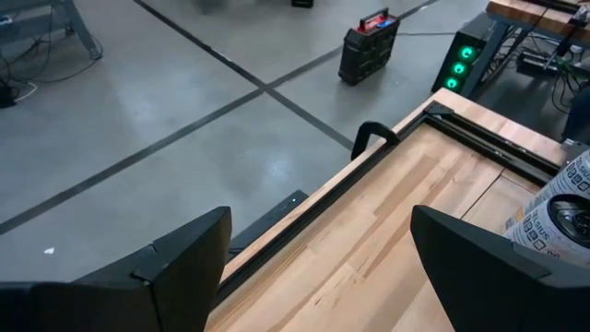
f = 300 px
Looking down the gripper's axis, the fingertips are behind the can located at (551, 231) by 12 cm.
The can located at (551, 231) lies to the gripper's right.
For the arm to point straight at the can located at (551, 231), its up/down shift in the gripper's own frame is 8 cm down.
